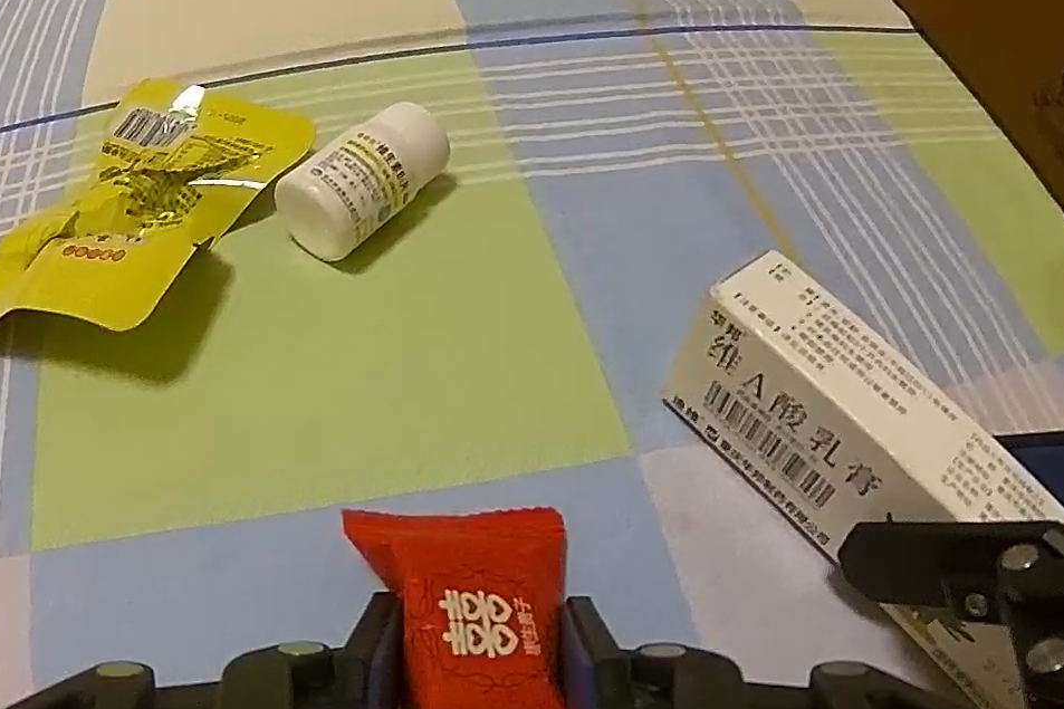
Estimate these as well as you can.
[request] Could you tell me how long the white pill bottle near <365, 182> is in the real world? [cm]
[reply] 5.1 cm.
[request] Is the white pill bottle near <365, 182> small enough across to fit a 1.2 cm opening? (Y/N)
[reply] N.
